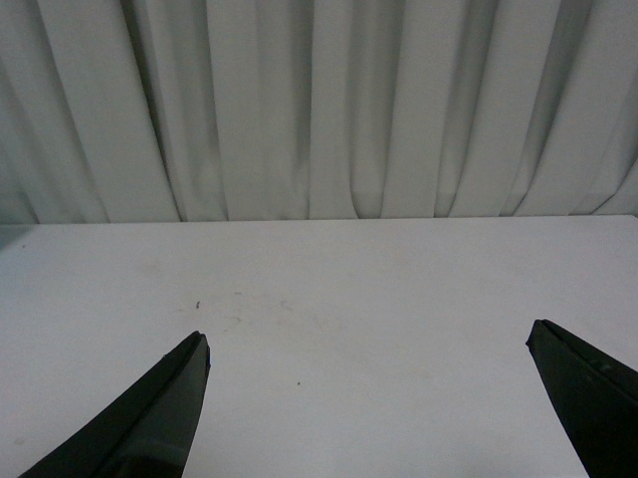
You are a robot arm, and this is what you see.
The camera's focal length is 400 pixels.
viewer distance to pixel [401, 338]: 45cm.
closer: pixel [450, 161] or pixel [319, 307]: Pixel [319, 307].
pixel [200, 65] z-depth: 54cm.
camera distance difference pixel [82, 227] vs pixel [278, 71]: 15cm.
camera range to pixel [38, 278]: 56cm.
